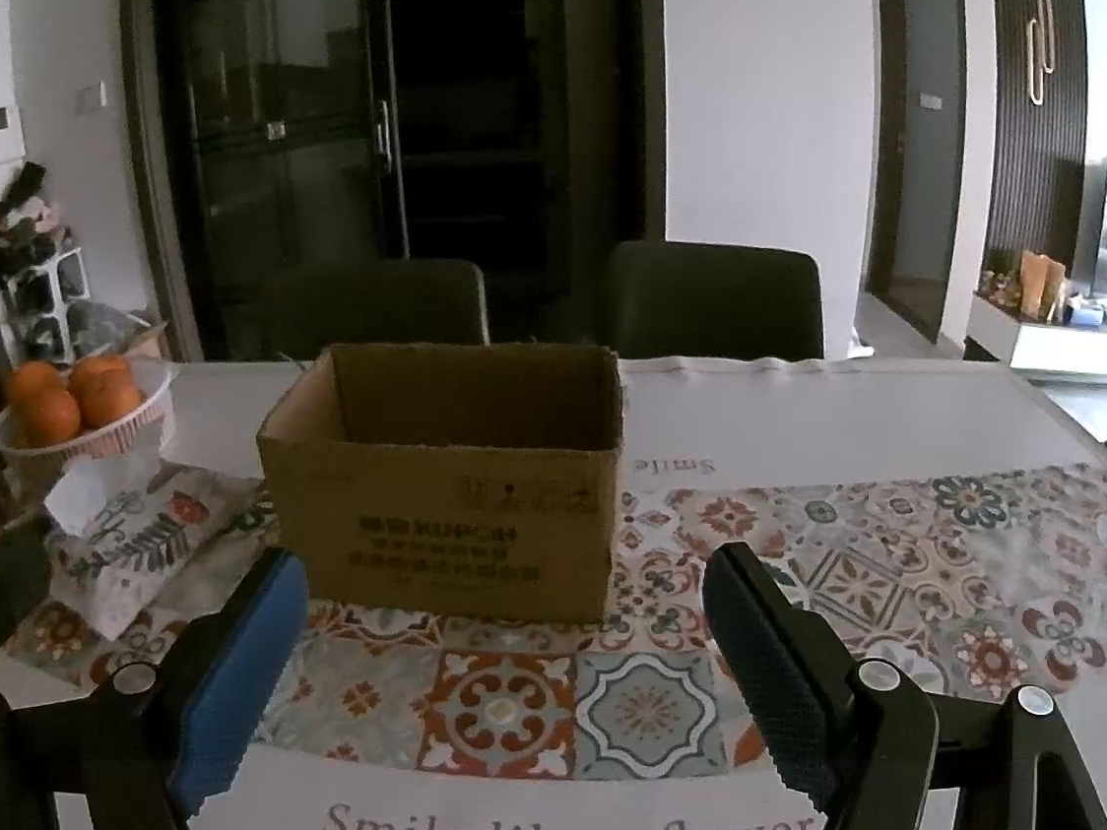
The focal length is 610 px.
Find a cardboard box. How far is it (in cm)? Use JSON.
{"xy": [446, 478], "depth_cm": 35.8}
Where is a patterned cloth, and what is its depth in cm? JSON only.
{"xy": [397, 674], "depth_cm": 37.1}
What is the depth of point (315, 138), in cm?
159.3
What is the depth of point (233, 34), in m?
1.453
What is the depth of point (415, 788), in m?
0.294
